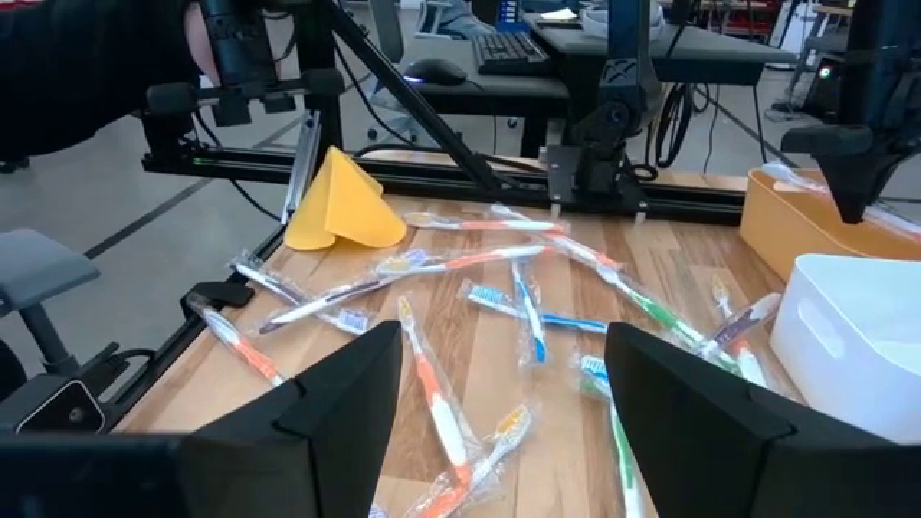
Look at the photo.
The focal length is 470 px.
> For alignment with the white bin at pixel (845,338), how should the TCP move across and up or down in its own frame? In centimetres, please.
right by 24.9 and down by 10.3
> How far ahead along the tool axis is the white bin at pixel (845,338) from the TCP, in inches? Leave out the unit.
7.1
